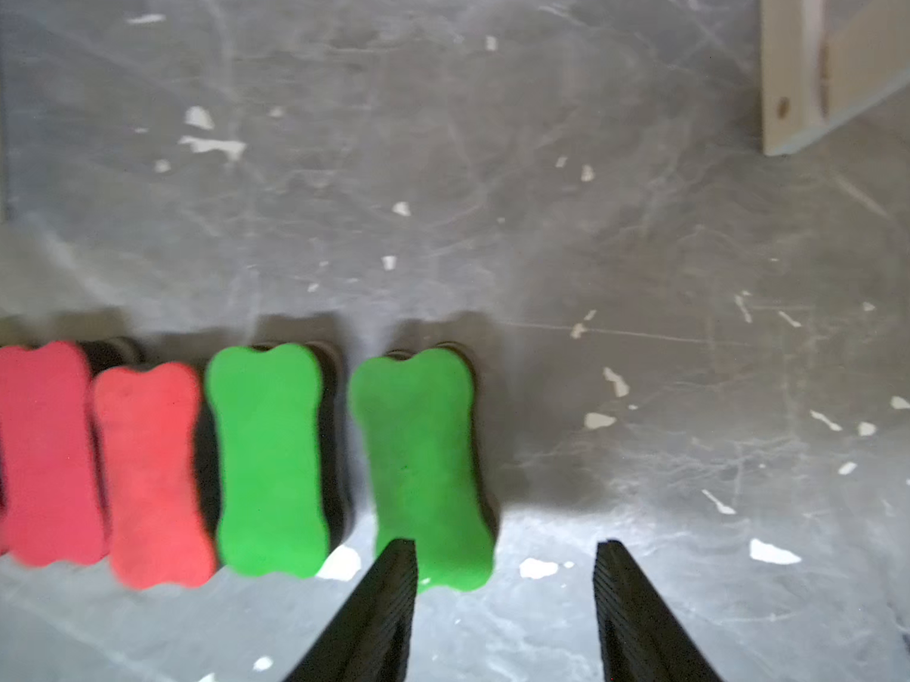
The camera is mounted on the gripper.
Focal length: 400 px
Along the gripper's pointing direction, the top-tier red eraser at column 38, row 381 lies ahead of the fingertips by two inches.
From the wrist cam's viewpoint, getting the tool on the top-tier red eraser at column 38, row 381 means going up.
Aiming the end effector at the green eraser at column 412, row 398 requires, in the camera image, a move up.
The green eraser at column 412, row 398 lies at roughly five inches from the camera.
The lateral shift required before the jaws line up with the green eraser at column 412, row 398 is one inch to the left.
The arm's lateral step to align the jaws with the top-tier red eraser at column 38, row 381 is six inches to the left.
